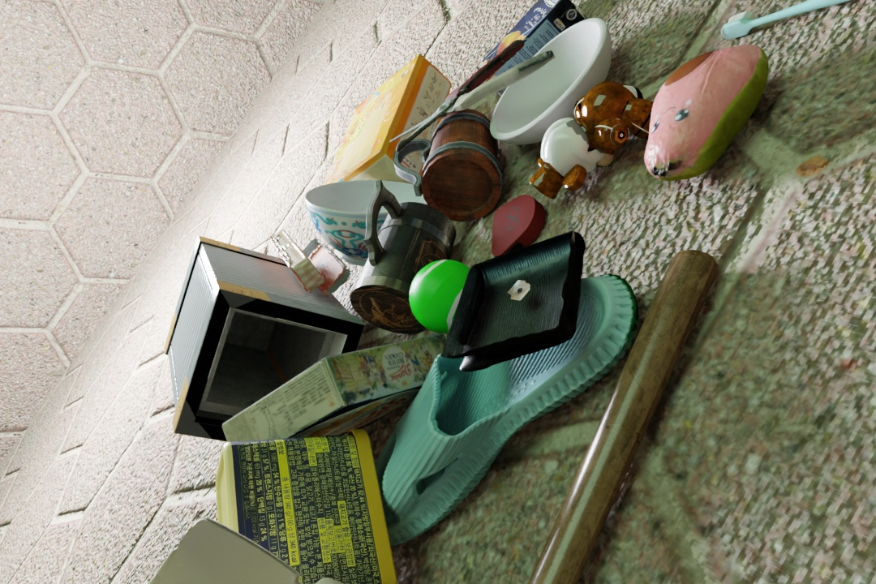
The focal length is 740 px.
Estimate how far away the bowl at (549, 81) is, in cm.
73.5
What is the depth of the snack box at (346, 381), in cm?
62.0
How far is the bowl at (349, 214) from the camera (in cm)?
84.9
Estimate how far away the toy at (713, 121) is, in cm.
53.2
